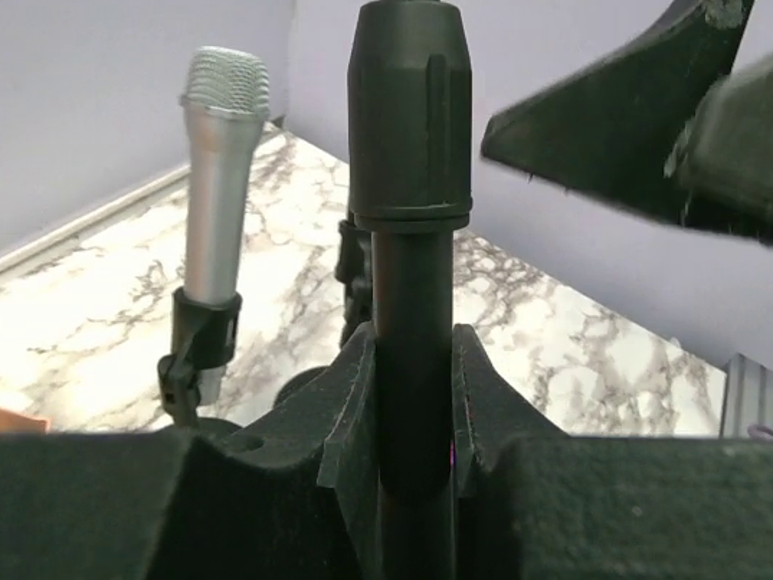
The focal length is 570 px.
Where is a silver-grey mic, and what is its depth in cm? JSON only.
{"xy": [225, 100], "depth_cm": 31.1}
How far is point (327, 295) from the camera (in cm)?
63.9
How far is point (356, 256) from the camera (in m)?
0.415
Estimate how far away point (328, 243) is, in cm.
70.1
